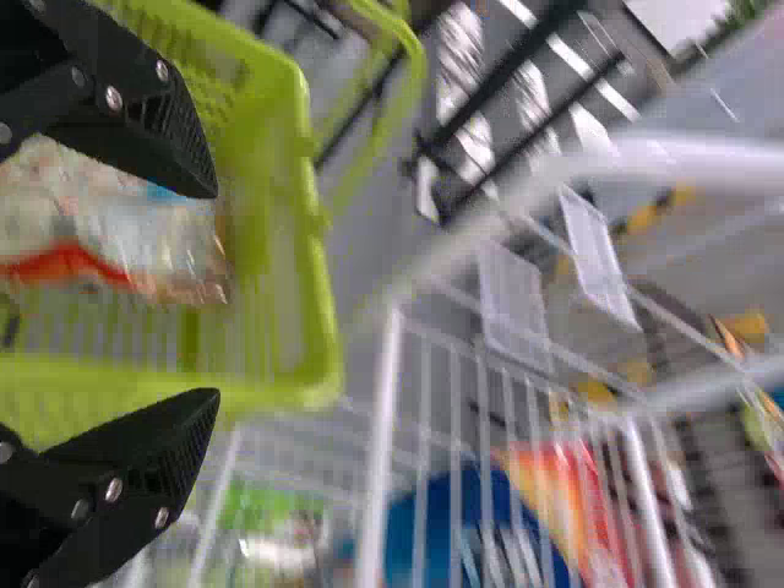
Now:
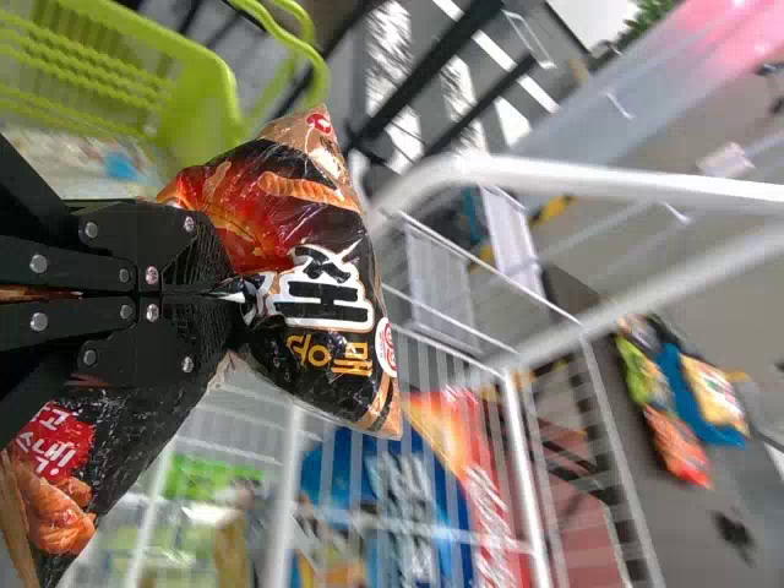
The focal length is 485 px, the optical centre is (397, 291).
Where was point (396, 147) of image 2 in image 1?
[466, 154]
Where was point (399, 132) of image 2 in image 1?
[470, 139]
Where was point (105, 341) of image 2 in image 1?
on the gripper
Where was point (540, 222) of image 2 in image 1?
[626, 233]
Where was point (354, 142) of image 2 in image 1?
[424, 149]
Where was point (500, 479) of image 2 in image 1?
[633, 569]
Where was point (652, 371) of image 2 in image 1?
[773, 411]
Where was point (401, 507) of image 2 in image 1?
out of view
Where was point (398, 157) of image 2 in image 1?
[469, 165]
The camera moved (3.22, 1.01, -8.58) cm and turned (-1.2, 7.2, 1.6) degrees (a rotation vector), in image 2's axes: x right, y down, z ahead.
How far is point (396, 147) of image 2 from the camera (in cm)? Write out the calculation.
In image 1: (466, 154)
Lens distortion: small
Corrected for the turn = (466, 154) rotated by (1.2, -7.2, -1.6) degrees = (401, 143)
Parallax in x = 401 - 396 = 5 px, too small to triangulate
Depth by eye ≈ 254.5 cm
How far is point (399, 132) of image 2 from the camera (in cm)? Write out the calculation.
In image 1: (470, 139)
Lens distortion: small
Corrected for the turn = (470, 139) rotated by (1.2, -7.2, -1.6) degrees = (404, 128)
Parallax in x = 404 - 399 = 5 px, too small to triangulate
Depth by eye ≈ 267.6 cm
